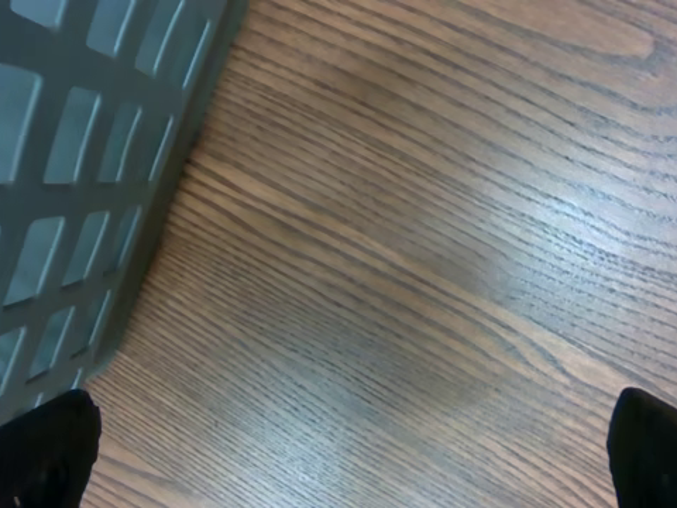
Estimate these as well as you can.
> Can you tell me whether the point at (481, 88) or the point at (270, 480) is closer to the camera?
point at (481, 88)
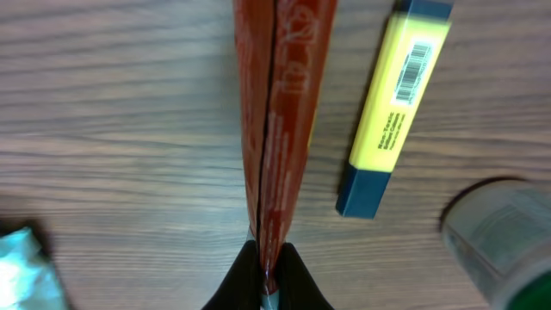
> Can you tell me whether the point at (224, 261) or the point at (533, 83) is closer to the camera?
point at (533, 83)
